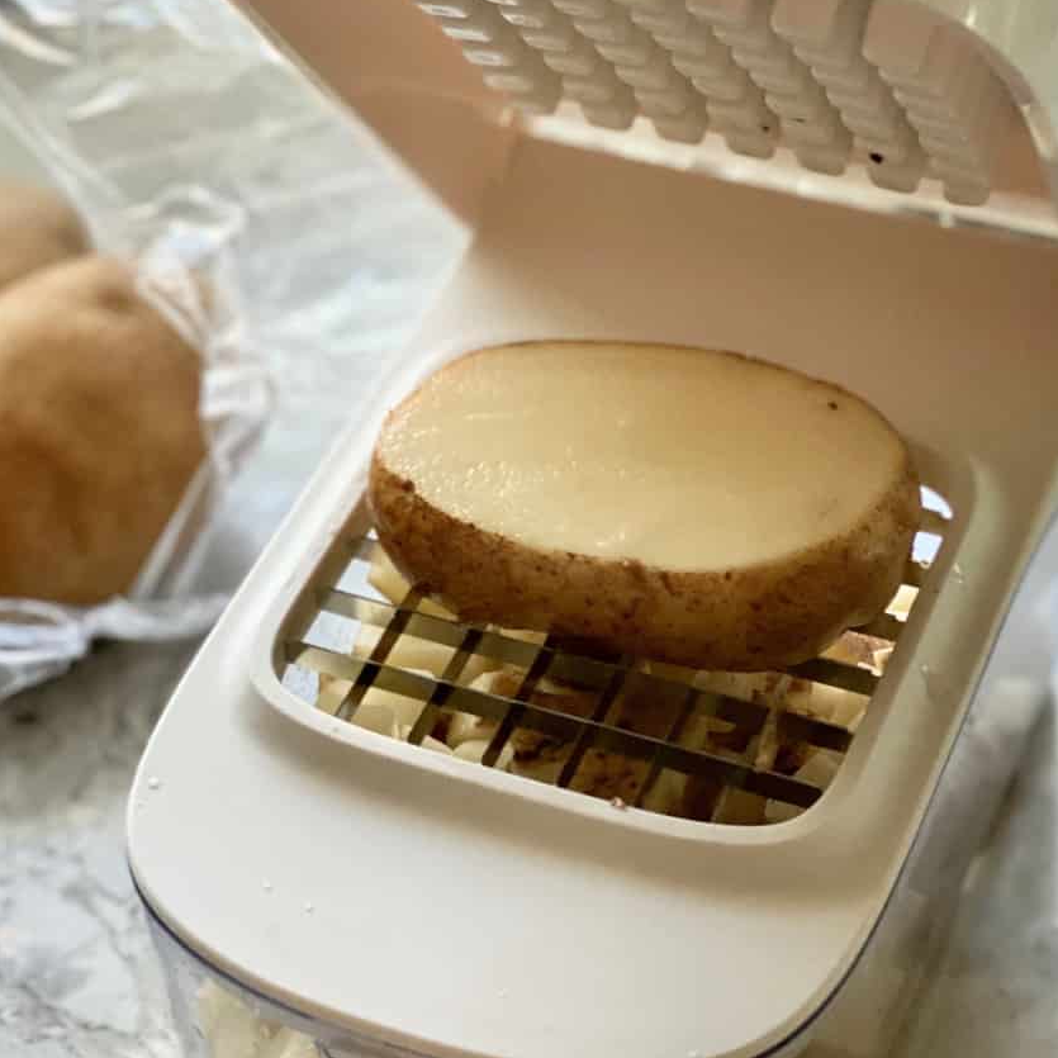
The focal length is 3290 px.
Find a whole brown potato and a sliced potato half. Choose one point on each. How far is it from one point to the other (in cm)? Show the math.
Whole brown potato: pixel (37, 441), depth ≈ 63.6 cm
Sliced potato half: pixel (648, 502), depth ≈ 53.0 cm
Offset across the image ≈ 11.3 cm
Depth offset = 63.6 − 53.0 = 10.6 cm
Distance = √(offset across the image² + depth offset²) = √(11.3² + 10.6²) = 15.5 cm
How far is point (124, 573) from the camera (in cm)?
65.4
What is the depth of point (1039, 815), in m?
0.61
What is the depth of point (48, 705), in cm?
64.4
